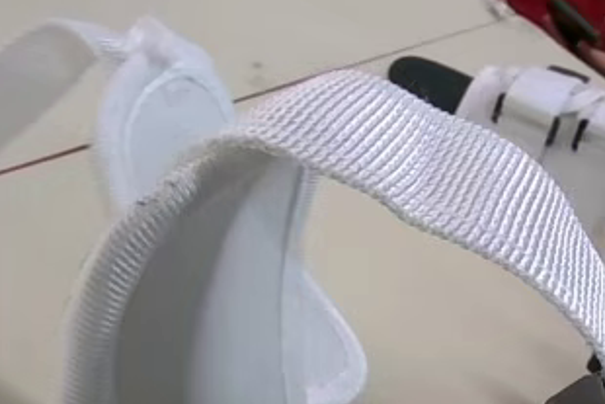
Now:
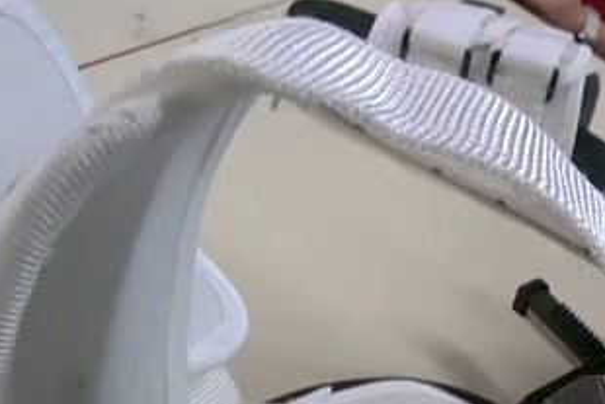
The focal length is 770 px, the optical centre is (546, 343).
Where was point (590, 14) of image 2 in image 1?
out of view
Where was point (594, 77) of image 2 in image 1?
out of view
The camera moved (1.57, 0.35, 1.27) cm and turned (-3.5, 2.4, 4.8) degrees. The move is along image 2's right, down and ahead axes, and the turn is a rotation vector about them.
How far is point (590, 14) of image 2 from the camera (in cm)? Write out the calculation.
In image 1: out of view, so can't triangulate
Estimated depth ≈ 92.9 cm
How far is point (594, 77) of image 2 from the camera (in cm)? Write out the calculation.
In image 1: out of view, so can't triangulate
Estimated depth ≈ 37.0 cm
